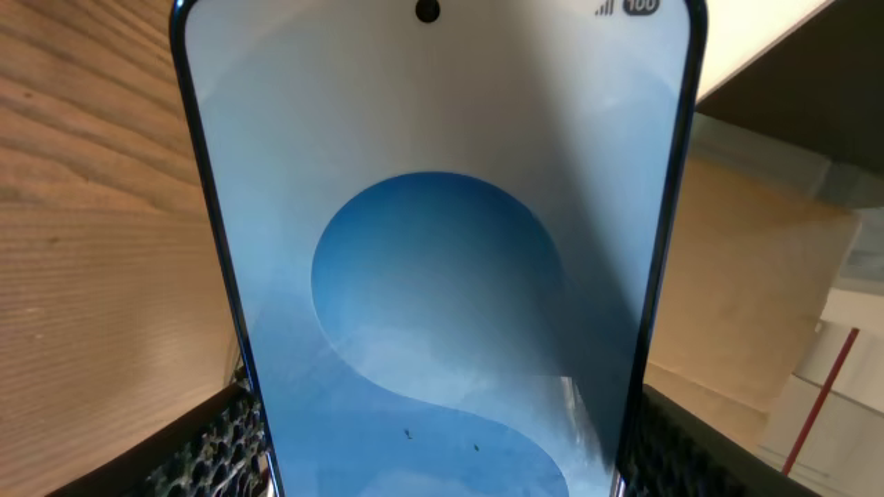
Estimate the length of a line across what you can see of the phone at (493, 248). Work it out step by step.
True size ≈ 7.7 cm
Endpoints: (217, 248), (665, 248)
Size in pixels = 665 − 217 = 448 px
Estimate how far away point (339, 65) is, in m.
0.067
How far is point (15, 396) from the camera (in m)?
0.222
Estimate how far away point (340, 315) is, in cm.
8.2
